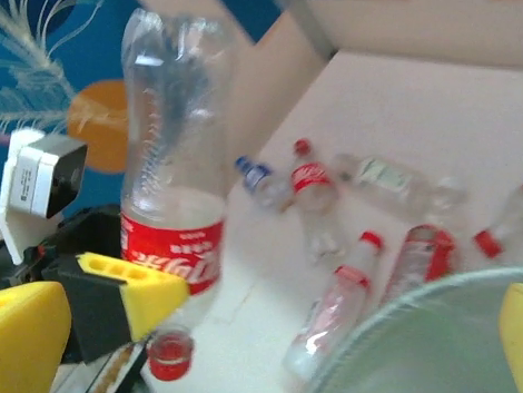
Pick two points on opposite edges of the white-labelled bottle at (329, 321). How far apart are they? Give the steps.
Physical size ≈ 20.1 cm
Opposite edges: (295, 375), (382, 241)
Size in the image = √((382 − 295)² + (375 − 241)²) = 160 px
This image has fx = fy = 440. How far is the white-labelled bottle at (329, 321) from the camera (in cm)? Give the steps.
Distance from the camera = focal length × physical size / size in the image = 440 × 20.1 / 160 = 55.3 cm
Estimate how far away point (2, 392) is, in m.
0.074
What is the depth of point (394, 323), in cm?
25.8
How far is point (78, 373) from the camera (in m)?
0.778
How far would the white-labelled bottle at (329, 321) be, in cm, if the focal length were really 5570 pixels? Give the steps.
Distance from the camera = focal length × physical size / size in the image = 5570 × 20.1 / 160 = 699.7 cm
